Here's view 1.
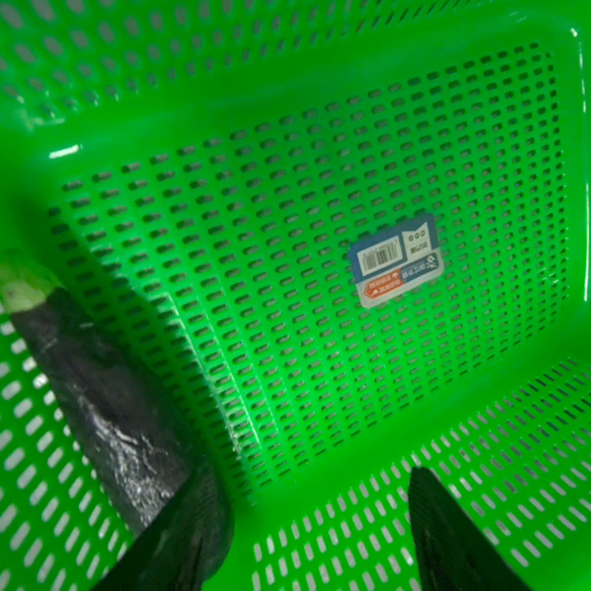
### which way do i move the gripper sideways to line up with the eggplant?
Left.

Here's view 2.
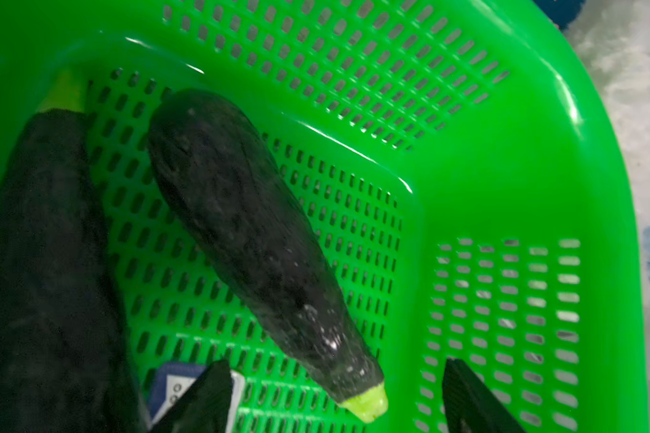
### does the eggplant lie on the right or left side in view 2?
Left.

